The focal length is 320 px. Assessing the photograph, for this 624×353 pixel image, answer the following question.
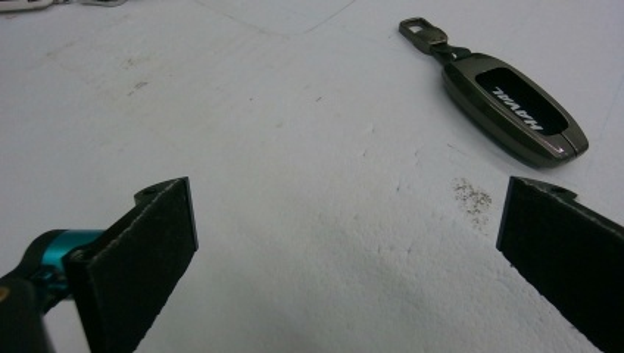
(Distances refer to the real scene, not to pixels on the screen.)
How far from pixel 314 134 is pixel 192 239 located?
11.2 centimetres

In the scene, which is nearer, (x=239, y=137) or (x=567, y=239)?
(x=567, y=239)

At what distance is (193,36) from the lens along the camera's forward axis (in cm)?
25.7

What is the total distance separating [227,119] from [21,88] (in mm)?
163

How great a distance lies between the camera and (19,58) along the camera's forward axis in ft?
0.829

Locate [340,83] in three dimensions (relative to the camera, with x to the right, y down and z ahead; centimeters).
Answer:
(2.0, -6.3, 21.3)

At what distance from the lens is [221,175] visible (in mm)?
175

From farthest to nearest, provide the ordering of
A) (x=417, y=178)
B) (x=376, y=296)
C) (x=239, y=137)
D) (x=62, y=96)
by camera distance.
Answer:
1. (x=62, y=96)
2. (x=239, y=137)
3. (x=417, y=178)
4. (x=376, y=296)

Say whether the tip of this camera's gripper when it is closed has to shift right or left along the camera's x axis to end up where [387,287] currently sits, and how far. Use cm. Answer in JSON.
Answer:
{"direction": "right", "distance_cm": 2.4}

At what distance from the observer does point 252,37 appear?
25.1 centimetres

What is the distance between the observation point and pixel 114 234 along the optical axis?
6.3cm

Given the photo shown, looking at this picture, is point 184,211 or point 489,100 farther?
point 489,100

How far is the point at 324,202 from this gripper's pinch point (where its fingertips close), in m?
0.050

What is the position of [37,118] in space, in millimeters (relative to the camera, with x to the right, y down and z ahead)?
(-181, -39, 210)

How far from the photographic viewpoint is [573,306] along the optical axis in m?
0.072

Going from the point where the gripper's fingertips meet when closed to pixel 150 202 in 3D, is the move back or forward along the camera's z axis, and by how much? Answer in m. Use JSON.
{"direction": "back", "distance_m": 0.039}

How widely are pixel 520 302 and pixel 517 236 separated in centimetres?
6.3

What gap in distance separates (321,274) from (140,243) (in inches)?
3.51

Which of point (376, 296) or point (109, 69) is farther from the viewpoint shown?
point (109, 69)

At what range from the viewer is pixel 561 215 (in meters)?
0.073

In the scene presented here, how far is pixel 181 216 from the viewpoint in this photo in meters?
0.085

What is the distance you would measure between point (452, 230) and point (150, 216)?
0.130 metres

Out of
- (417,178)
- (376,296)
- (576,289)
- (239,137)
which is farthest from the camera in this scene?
(239,137)

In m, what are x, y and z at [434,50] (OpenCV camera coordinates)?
(0.086, -0.088, 0.220)

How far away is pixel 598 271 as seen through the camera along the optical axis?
0.066 meters

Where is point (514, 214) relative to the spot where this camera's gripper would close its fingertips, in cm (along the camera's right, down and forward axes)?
(4.7, 0.2, -2.5)

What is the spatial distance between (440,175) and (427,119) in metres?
0.041
